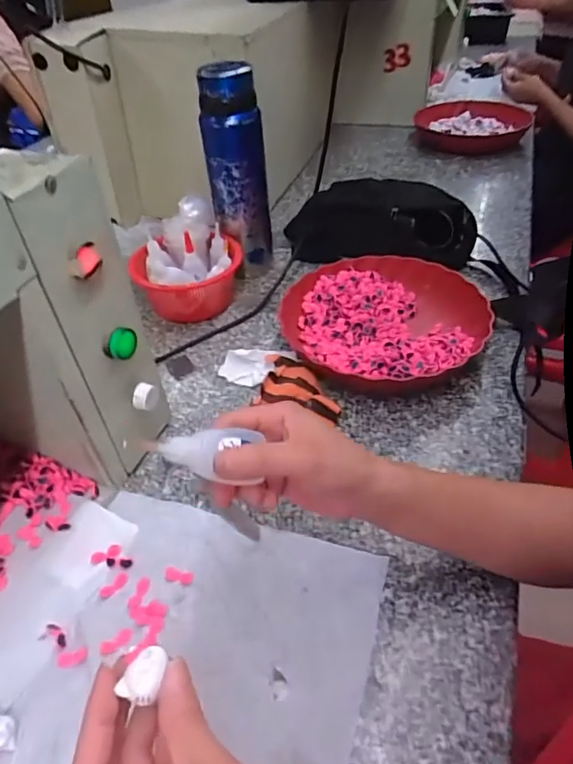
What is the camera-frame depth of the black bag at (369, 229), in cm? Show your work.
Edge pixels: (285, 227), (477, 235)
Physical span across the view ≈ 28.7 cm
Span in the image = √((477 - 285)² + (235 - 227)²) = 192 px
Focal length ≈ 520 px
Depth = focal length × physical span / span in the image = 520 × 28.7 / 192 = 77.7 cm
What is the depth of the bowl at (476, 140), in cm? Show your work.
Edge pixels: (413, 123), (533, 123)
Physical span across the view ≈ 26.3 cm
Span in the image = 533 - 413 = 120 px
Depth = focal length × physical span / span in the image = 520 × 26.3 / 120 = 114.0 cm
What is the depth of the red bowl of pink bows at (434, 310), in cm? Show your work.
Edge pixels: (278, 318), (494, 318)
Physical span across the view ≈ 26.7 cm
Span in the image = 494 - 278 = 216 px
Depth = focal length × physical span / span in the image = 520 × 26.7 / 216 = 64.3 cm
